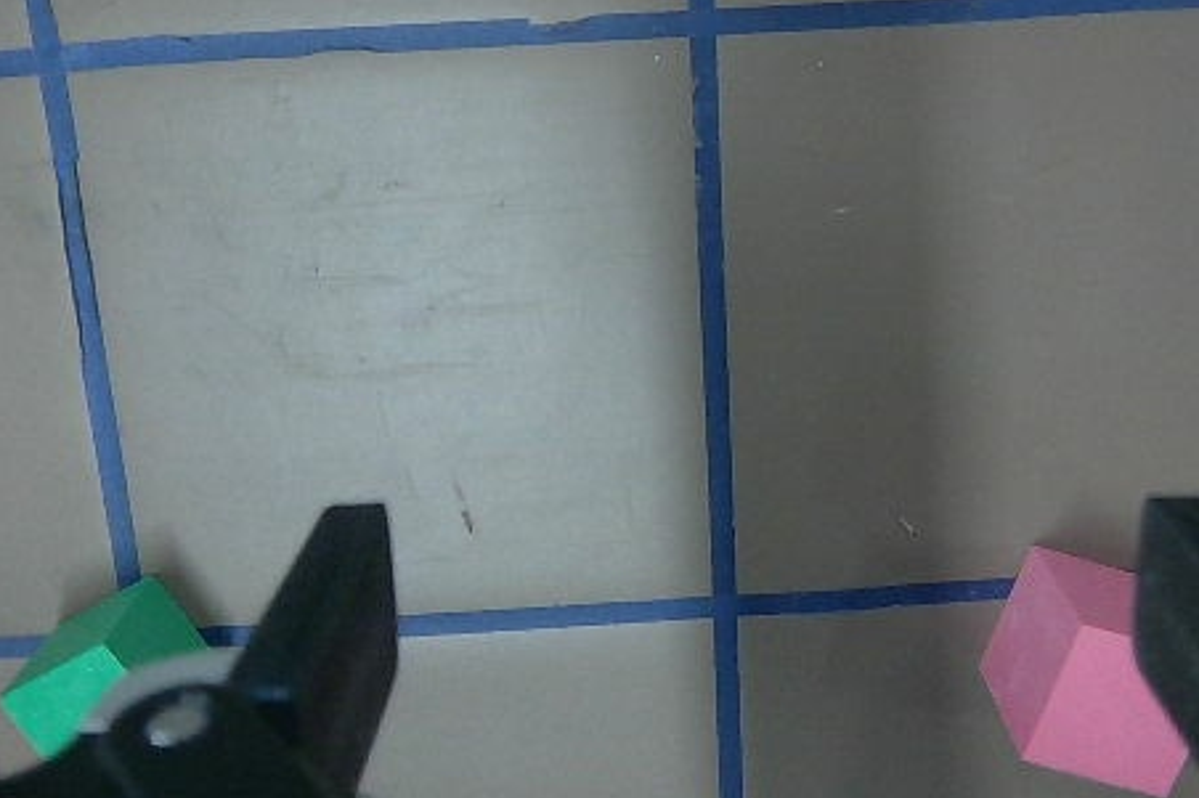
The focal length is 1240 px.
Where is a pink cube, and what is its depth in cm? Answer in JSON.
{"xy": [1080, 709], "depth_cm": 45.7}
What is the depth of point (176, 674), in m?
0.480
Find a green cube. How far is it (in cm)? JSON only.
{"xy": [136, 624], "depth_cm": 47.7}
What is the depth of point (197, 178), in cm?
46.5
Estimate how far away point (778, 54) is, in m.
0.460
